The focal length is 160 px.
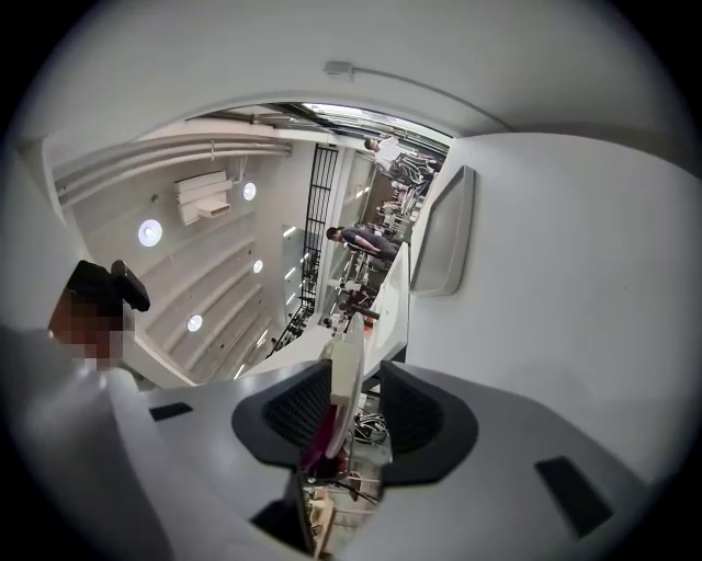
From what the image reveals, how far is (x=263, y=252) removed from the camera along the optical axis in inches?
198.79

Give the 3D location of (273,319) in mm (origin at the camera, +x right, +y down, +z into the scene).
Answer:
(-3326, 1475, 6168)

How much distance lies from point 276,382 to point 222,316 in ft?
18.787

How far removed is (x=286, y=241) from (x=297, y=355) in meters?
3.535

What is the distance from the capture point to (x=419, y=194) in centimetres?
283.3

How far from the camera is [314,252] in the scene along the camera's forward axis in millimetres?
5189

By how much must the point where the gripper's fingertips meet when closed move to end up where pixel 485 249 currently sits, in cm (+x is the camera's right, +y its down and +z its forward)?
(24.8, -11.6, 15.7)

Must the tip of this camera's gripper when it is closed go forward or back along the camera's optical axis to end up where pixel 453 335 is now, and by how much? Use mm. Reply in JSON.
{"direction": "forward", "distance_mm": 180}

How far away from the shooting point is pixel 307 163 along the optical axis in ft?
12.688

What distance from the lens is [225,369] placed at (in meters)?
4.387

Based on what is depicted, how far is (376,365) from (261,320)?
6.282 meters

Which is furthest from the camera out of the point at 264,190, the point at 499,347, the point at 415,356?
the point at 264,190

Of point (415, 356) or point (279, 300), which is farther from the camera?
point (279, 300)

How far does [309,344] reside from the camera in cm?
480.3

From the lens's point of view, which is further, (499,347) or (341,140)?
(341,140)

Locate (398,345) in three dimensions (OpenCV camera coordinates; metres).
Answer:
(0.132, 0.198, 0.494)

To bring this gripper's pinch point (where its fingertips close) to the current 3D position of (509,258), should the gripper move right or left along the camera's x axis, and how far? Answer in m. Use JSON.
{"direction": "right", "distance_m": 0.240}

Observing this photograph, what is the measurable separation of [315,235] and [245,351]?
15.624 ft

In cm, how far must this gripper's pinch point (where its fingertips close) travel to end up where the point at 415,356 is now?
37.5

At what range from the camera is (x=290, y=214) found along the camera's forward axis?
458.2 cm

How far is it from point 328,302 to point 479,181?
576.7 cm

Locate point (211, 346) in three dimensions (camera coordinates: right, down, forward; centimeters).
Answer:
(-425.8, 188.0, 375.6)

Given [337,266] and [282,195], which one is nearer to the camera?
[282,195]

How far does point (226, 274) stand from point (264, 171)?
3139 millimetres

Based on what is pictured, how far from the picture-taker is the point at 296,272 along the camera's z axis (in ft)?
18.162

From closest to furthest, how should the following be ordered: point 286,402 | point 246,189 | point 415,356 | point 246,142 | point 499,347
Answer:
point 286,402, point 499,347, point 415,356, point 246,142, point 246,189

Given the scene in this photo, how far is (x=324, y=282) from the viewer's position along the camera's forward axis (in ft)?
18.048
